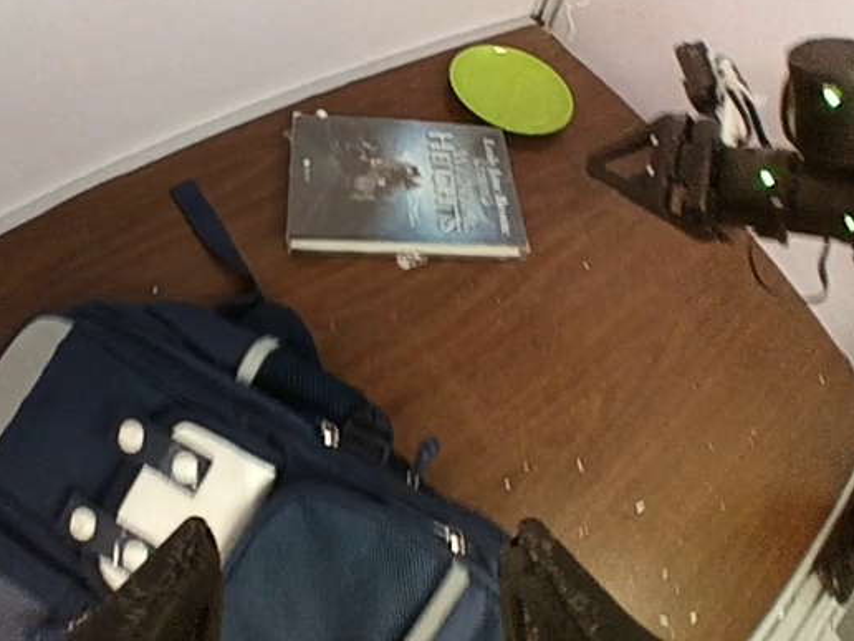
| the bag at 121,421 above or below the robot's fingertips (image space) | above |
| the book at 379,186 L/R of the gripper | right |
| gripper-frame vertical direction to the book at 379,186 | down |
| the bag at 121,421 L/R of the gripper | left |
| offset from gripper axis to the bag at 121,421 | left: 13.5 cm and down: 11.5 cm |
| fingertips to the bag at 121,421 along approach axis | 16.1 cm |
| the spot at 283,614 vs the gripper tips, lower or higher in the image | lower |
